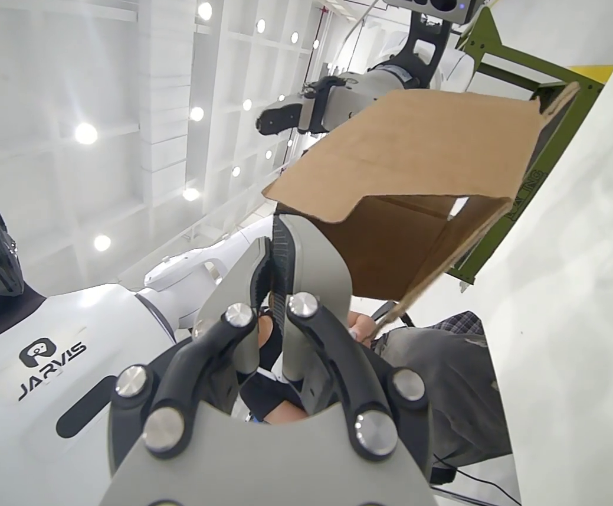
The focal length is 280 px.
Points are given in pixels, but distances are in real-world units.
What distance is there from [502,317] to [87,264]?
196.35 inches

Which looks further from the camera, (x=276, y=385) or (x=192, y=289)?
(x=276, y=385)

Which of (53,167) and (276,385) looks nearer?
(276,385)

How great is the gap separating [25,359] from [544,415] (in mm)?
554

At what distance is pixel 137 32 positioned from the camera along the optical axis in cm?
305.3

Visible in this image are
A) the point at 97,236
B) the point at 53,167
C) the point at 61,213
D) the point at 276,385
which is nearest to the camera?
the point at 276,385

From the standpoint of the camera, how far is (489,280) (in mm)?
541

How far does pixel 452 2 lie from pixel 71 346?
17.78 inches

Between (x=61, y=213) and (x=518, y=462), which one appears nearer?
(x=518, y=462)

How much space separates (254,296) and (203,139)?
517.5cm

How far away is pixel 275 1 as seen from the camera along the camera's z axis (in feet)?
14.871

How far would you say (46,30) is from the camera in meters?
2.313

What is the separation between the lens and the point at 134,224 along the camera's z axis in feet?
14.112

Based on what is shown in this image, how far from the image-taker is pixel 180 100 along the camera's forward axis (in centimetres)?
385.7

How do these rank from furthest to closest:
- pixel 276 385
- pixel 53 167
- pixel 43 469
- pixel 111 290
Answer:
pixel 53 167, pixel 276 385, pixel 111 290, pixel 43 469

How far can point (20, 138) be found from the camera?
8.413ft

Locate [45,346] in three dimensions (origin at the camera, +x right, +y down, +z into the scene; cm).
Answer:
(-28.1, 10.2, 27.2)

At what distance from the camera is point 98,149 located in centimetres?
336.5

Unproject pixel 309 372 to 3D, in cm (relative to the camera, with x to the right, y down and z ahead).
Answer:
(0.0, 3.7, 8.9)

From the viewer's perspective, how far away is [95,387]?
0.280m

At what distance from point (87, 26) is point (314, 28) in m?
4.835

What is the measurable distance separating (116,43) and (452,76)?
4313 millimetres

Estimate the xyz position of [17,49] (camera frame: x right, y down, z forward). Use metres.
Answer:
(-2.822, -1.984, 2.187)
